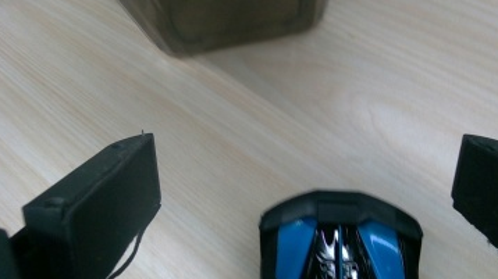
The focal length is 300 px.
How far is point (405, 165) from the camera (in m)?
0.171
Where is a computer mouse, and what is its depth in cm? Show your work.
Position in the image: (340, 239)
Opposite edges: (260, 239), (420, 239)
Span in pixels = 420 - 260 = 160 px
Actual span ~ 7.0 cm
Distance from the camera = focal length * actual span / span in pixels = 300 * 7.0 / 160 = 13.1 cm
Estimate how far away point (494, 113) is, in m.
0.182
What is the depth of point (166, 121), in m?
0.191
